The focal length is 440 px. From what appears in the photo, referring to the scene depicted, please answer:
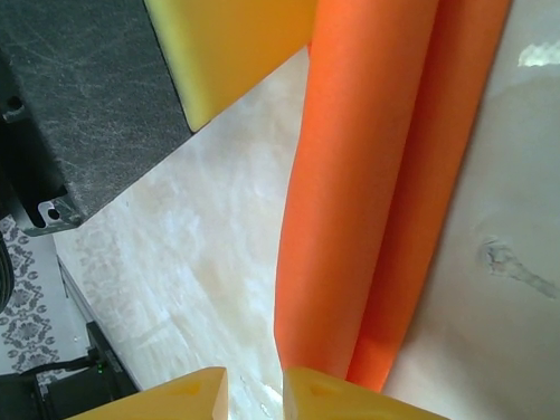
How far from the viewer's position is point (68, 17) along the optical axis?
0.225 ft

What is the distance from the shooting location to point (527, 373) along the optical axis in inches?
3.14

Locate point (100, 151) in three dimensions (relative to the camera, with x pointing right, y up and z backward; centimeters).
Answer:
(-3.4, 1.1, -8.0)

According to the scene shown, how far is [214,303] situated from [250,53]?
131mm

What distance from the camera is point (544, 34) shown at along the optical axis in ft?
0.218

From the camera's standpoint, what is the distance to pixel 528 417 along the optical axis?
8.1cm

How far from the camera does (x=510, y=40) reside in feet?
0.230

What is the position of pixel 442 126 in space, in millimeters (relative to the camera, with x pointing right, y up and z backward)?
(28, 15, -79)

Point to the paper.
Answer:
[388,172]

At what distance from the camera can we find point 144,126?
0.079 meters

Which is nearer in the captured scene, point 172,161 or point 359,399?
point 359,399

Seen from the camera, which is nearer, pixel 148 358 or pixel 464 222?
pixel 464 222

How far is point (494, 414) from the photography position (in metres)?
0.087

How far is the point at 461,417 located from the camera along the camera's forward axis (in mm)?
94

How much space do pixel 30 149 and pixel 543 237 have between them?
0.093 metres

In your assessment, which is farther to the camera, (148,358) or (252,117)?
(148,358)

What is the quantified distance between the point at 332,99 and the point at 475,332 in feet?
0.172

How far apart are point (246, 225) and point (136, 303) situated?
18.9 cm
